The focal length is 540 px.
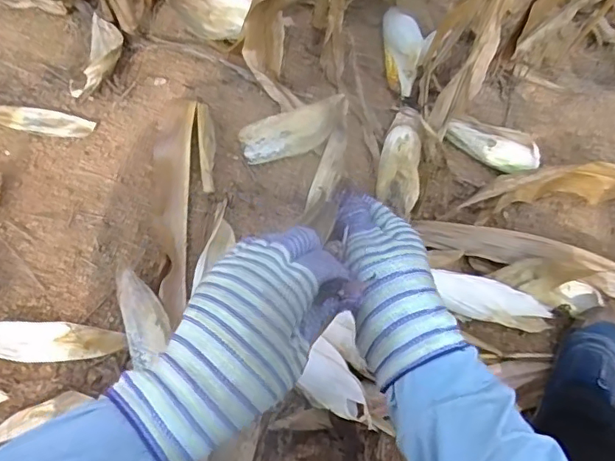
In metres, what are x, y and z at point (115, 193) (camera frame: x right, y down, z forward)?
(-0.277, -0.054, 0.756)

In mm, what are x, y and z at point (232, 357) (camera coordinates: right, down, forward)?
(-39, 65, 274)

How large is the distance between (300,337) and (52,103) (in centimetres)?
66.6

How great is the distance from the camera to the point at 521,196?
30.72 inches

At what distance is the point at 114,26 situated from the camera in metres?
0.84

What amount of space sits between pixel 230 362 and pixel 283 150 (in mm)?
549

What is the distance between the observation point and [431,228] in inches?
31.51

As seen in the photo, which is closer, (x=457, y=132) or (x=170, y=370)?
(x=170, y=370)

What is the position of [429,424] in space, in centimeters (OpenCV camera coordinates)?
(6.5, 10.4, 29.4)

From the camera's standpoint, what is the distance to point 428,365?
30.5 cm

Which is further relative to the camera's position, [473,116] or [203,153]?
[473,116]

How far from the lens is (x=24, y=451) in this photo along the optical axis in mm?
249

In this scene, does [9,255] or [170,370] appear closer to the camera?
[170,370]

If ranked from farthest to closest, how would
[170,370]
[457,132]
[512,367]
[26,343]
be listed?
[457,132] → [512,367] → [26,343] → [170,370]

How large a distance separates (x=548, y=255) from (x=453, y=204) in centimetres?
14.2

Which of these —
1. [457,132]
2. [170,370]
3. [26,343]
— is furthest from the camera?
[457,132]

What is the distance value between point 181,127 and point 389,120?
30.9 cm

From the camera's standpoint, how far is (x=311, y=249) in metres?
0.32

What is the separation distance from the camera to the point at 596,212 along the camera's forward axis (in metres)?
0.84

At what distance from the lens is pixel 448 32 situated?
76.4 centimetres

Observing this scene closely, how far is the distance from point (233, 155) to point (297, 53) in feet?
0.77

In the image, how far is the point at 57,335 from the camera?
0.69 metres

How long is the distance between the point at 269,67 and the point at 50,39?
383mm
